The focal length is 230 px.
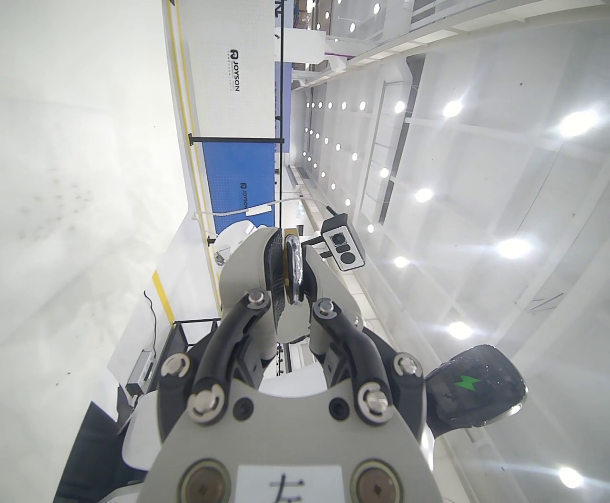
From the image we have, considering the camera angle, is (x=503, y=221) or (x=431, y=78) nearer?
(x=503, y=221)

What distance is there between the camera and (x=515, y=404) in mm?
458

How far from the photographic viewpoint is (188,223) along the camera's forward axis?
272.0 centimetres

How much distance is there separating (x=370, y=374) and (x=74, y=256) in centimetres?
36.2

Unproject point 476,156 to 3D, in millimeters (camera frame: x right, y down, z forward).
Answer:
(3599, -1902, 4396)

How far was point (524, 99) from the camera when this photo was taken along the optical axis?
11.453 feet

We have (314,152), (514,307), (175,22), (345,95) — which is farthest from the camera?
(314,152)

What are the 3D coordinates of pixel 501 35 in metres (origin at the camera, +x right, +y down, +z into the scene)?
(3.654, -3.861, 3.543)

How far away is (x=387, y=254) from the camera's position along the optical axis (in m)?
6.651

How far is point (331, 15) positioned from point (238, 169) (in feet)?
23.875

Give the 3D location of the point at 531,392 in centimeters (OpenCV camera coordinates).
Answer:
(397.0, 238.8, 348.7)

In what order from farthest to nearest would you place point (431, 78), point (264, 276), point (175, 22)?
point (431, 78) → point (175, 22) → point (264, 276)

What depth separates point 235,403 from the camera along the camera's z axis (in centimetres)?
6.1

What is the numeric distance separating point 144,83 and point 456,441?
681.4cm

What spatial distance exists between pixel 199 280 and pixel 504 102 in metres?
5.933

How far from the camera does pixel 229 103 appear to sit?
249.7cm

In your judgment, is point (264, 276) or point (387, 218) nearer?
point (264, 276)

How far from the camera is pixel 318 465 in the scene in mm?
50

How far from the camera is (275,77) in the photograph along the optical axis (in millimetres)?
2523

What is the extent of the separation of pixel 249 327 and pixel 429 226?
6.303 metres

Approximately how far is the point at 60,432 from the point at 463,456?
6660 millimetres

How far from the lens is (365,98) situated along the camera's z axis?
6.652 meters

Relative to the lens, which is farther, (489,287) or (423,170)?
(423,170)
